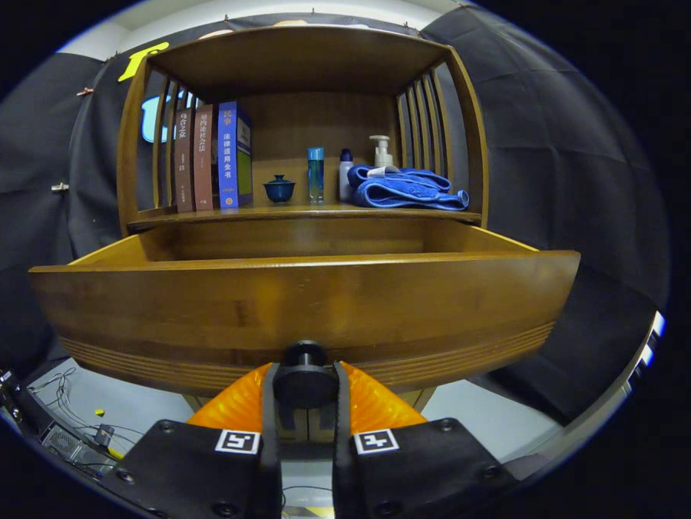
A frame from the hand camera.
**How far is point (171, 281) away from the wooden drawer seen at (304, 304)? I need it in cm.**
7.8 cm

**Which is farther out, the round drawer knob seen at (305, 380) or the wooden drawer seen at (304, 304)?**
the wooden drawer

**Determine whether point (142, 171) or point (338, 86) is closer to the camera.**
point (338, 86)

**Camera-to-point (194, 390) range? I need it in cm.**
13.6 cm

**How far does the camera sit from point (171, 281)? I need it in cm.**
11.7 cm

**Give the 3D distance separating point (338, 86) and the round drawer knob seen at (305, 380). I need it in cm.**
70.1 cm

